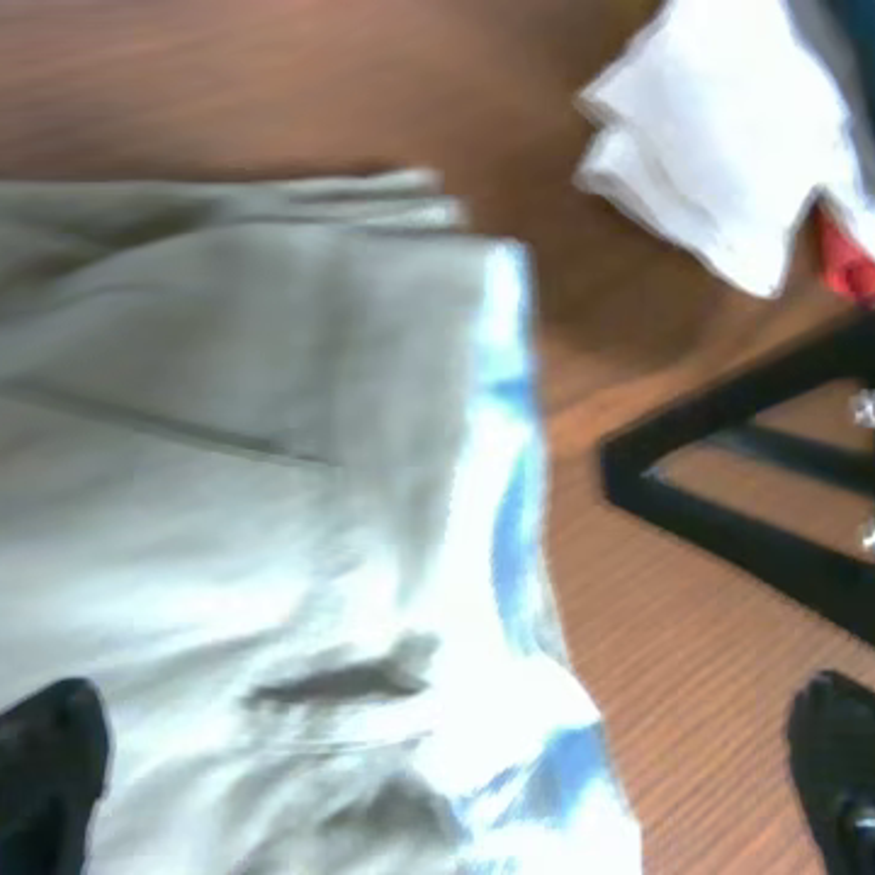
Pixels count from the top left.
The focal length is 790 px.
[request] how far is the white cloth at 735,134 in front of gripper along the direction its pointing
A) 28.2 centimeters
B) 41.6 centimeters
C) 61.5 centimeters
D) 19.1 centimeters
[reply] A)
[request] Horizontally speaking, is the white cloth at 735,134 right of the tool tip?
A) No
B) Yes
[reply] B)
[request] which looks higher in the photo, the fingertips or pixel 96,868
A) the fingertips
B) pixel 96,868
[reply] A)
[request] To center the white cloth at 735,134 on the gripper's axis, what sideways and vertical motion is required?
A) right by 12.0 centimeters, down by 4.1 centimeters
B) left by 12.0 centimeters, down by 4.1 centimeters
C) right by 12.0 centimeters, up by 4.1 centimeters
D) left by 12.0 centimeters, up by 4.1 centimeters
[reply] C)
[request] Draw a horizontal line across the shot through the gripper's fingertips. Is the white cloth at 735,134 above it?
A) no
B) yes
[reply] B)
